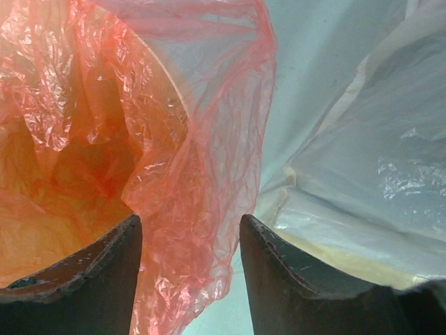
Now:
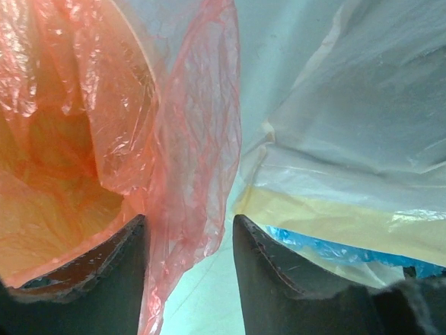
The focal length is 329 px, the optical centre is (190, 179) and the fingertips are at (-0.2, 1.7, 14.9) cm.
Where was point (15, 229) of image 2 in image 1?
[32, 257]
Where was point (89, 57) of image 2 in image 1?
[128, 100]
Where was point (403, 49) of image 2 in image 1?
[438, 125]
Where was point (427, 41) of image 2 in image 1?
out of view
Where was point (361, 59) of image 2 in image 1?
[392, 126]
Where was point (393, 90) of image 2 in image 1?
[423, 160]
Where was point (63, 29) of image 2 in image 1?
[104, 76]
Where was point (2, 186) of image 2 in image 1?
[20, 211]
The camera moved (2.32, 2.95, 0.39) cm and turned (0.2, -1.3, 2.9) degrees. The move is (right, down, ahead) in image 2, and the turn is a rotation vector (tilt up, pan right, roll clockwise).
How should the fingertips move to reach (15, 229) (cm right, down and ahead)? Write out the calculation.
Same point in image 1: (32, 257)
Lens distortion: small
Without the rotation = (32, 257) rotated by (-0.2, 1.3, -2.9) degrees = (45, 265)
Disparity in y = 265 - 229 = 36 px
Pixels from centre = 265 - 179 = 86 px
Depth = (focal length * move down - pixels from centre * move ahead) / disparity = (329 * 2.95 - 86 * 0.39) / 36 = (970.55 - 33.54) / 36 = 937.01 / 36 = 26.0 cm
Right of the camera = (x - centre x) * depth / focal length = (15 - 190) * 26.0 / 329 = -13.8 cm
Down from the camera = (y - centre y) * depth / focal length = (229 - 179) * 26.0 / 329 = 4.0 cm
From the fingertips = (right, down, depth) - fingertips = (-13.8, 4.0, 26.0) - (-0.2, 1.7, 14.9) = (-13.6, 2.3, 11.1) cm
Between the fingers? no
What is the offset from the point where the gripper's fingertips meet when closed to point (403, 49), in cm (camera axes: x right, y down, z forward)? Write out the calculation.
Same point in image 1: (438, 125)
Lens distortion: small
Without the rotation = (438, 125) rotated by (-0.2, 1.3, -2.9) degrees = (447, 112)
Disparity in y = 112 - 49 = 63 px
Pixels from centre = 112 - 179 = -67 px
Depth = (focal length * move down - pixels from centre * move ahead) / disparity = (329 * 2.95 - (-67) * 0.39) / 63 = (970.55 - (-26.13)) / 63 = 996.68 / 63 = 15.8 cm
Right of the camera ≈ 10.4 cm
Down from the camera ≈ -6.4 cm
From the fingertips = (right, down, depth) - fingertips = (10.4, -6.4, 15.8) - (-0.2, 1.7, 14.9) = (10.6, -8.1, 0.9) cm
Between the fingers? no
